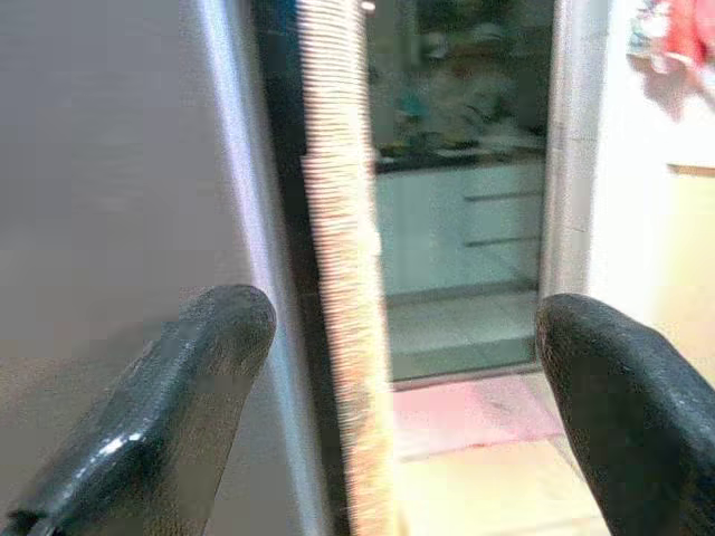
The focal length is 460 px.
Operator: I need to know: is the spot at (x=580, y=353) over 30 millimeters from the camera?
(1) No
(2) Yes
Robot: 2
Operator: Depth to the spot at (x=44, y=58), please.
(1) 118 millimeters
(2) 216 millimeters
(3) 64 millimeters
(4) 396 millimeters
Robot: 1
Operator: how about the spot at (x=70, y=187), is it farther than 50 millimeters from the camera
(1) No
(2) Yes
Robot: 2
